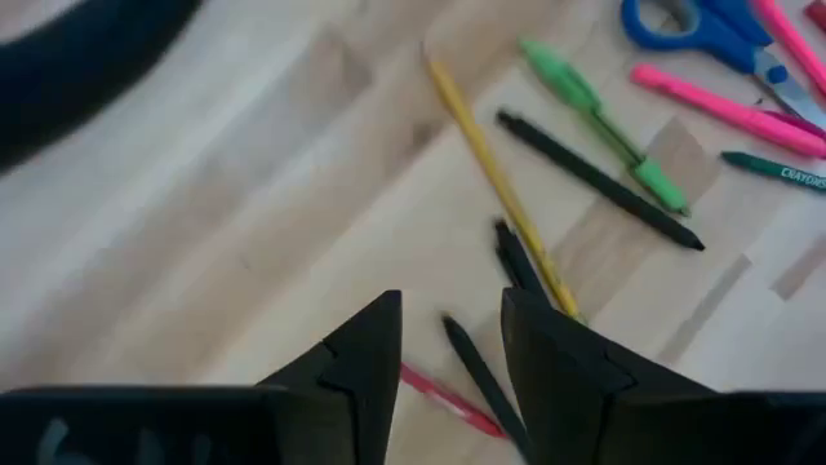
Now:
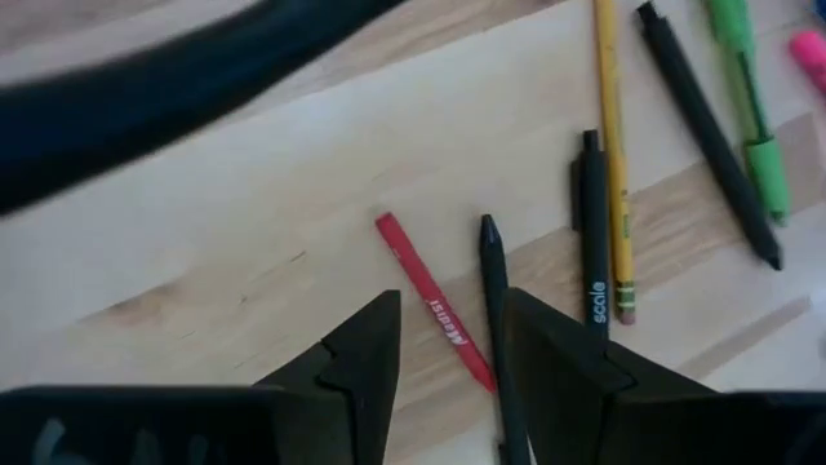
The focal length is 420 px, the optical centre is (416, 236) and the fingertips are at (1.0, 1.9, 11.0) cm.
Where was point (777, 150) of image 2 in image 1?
[655, 163]
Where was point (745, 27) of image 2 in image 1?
[586, 90]
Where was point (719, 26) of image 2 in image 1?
[567, 96]
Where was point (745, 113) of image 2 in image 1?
[617, 146]
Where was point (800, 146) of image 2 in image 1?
[677, 147]
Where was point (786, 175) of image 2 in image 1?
[672, 177]
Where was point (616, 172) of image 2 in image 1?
[530, 239]
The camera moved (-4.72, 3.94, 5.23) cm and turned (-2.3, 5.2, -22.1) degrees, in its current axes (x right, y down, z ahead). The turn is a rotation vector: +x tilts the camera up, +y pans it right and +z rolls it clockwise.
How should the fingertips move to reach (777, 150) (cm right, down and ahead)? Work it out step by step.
Same point in image 1: (655, 163)
Lens distortion: small
Corrected for the turn = (655, 163) rotated by (2.3, -5.2, 22.1) degrees = (621, 234)
Parallax in x = 621 - 777 = -156 px
Pixels from centre = 621 - 416 = 205 px
Depth = (focal length · move right - pixels from centre · move ahead) / parallax = (420 · (-4.72) - 205 · 5.23) / (-156) = (-1982.4 - 1072.15) / (-156) = -3054.55 / (-156) = 19.6 cm
Right of the camera ≈ 17.1 cm
Down from the camera ≈ -4.1 cm
From the fingertips = (right, down, depth) - fingertips = (17.1, -4.1, 19.6) - (1.0, 1.9, 11.0) = (16.1, -6.0, 8.6) cm
Would the fingertips close on that exact spot? no
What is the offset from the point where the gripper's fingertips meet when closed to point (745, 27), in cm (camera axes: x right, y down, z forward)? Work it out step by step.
Same point in image 1: (586, 90)
Lens distortion: small
Corrected for the turn = (586, 90) rotated by (2.3, -5.2, 22.1) degrees = (589, 143)
Parallax in x = 589 - 745 = -156 px
Pixels from centre = 589 - 416 = 173 px
Depth = (focal length · move right - pixels from centre · move ahead) / parallax = (420 · (-4.72) - 173 · 5.23) / (-156) = (-1982.4 - 904.79) / (-156) = -2887.19 / (-156) = 18.5 cm
Right of the camera ≈ 14.7 cm
Down from the camera ≈ -9.3 cm
From the fingertips = (right, down, depth) - fingertips = (14.7, -9.3, 18.5) - (1.0, 1.9, 11.0) = (13.7, -11.2, 7.5) cm
Would the fingertips close on that exact spot? no
